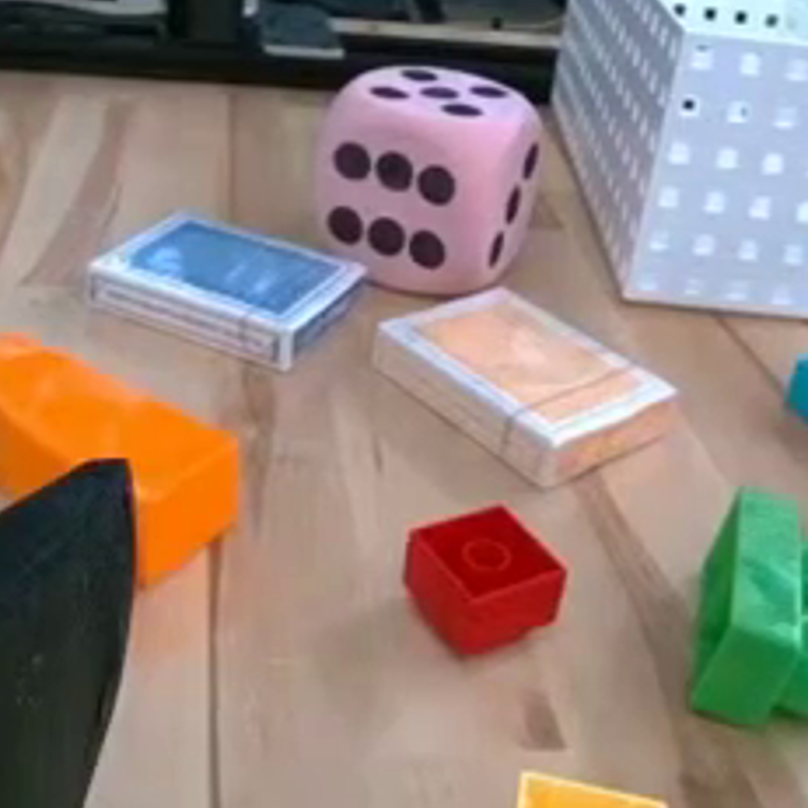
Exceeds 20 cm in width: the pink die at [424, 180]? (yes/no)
No

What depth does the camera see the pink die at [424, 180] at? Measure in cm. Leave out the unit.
46.1

